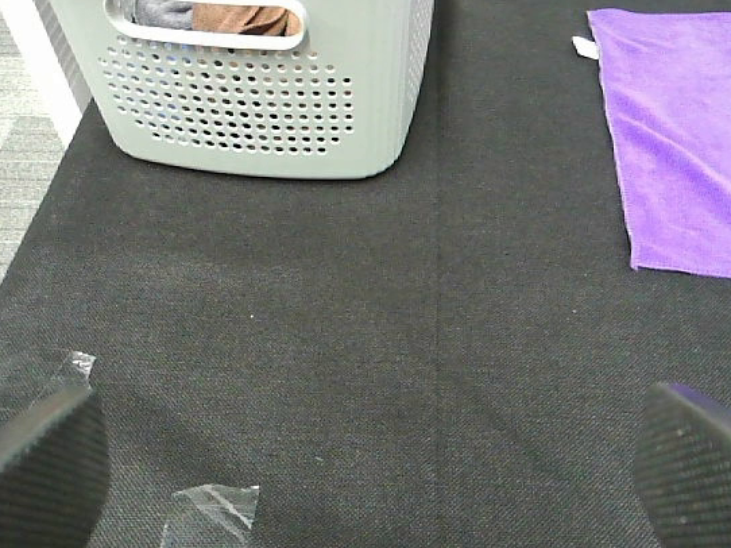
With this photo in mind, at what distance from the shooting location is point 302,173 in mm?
496

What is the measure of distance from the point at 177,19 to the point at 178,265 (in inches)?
6.28

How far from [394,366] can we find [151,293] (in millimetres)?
169

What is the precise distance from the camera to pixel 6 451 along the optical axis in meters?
0.093

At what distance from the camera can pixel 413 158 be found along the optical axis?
522 millimetres

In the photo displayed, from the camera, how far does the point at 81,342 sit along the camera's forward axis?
16.60 inches

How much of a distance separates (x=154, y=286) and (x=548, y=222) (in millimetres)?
279

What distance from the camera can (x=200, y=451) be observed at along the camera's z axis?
0.377m

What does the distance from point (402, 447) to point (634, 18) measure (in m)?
0.492

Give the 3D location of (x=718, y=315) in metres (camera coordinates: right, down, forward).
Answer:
(0.227, 0.026, 0.429)

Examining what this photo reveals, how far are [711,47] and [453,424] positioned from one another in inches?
17.95

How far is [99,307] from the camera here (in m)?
0.438

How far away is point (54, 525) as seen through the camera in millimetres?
103

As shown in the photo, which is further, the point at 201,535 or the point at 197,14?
the point at 197,14

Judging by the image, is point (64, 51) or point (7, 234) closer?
point (64, 51)

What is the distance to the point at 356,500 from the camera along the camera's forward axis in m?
0.359

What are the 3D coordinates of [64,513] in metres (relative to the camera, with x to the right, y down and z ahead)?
(-0.047, 0.037, 0.106)

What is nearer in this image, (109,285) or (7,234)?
(109,285)

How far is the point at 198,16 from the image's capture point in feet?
1.371

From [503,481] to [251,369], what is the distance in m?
0.161

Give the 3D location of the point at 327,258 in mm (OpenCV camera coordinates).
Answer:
(-27, -11, 461)

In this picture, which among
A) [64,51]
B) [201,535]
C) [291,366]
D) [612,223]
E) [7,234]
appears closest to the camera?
[201,535]

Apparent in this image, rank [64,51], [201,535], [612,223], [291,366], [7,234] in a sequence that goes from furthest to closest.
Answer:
[7,234] → [64,51] → [612,223] → [291,366] → [201,535]
